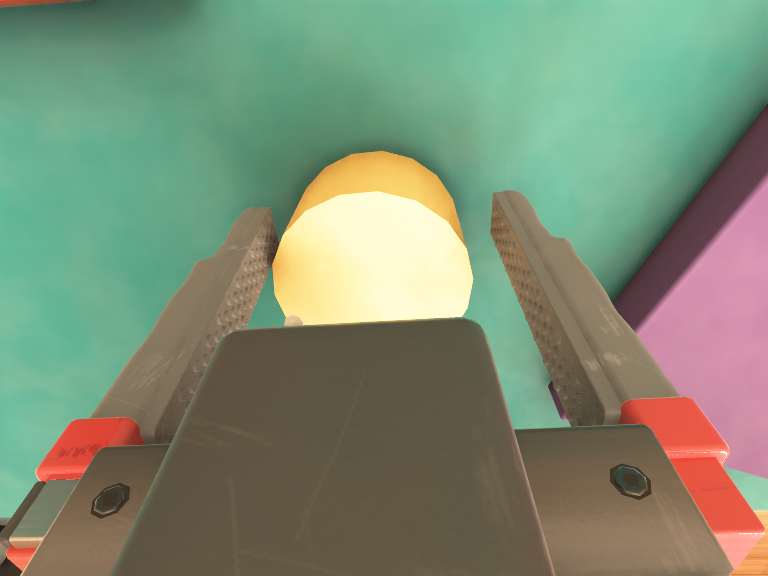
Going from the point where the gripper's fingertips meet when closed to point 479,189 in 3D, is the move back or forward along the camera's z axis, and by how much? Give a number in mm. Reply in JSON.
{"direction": "forward", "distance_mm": 20}

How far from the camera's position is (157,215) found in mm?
198

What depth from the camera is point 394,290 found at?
0.150m

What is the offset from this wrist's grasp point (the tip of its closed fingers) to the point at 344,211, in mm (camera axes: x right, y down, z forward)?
(-12, 2, -28)

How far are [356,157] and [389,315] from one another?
2.48 inches

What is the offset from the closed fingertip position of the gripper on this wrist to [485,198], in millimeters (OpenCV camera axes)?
(44, -13, 23)

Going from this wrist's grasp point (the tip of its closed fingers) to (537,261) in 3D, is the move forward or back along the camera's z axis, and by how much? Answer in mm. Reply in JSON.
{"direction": "back", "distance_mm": 47}

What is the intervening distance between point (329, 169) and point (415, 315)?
0.217ft

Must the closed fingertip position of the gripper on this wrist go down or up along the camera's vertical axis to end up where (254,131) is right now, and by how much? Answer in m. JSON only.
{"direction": "up", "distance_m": 0.037}

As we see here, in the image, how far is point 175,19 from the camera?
0.515ft

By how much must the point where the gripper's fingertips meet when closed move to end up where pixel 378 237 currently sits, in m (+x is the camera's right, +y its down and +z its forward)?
(-0.001, 0.010, -0.026)

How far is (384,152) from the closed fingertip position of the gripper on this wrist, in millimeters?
28

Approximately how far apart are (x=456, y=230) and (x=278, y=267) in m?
0.061

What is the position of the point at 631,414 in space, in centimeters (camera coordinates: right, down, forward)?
(4.2, 2.1, 7.5)

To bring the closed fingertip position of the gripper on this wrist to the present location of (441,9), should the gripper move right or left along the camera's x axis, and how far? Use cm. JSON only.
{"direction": "right", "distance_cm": 2.0}

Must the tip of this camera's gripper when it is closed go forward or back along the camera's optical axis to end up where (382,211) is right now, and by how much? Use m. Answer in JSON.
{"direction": "back", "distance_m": 0.028}

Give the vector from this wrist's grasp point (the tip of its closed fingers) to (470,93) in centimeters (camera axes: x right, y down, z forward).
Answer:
(3.3, -4.8, 0.1)

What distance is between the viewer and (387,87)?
0.548 feet

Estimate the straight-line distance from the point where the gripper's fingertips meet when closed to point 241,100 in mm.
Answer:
71

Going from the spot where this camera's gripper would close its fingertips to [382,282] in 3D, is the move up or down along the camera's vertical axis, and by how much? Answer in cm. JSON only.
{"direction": "down", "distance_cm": 2.4}
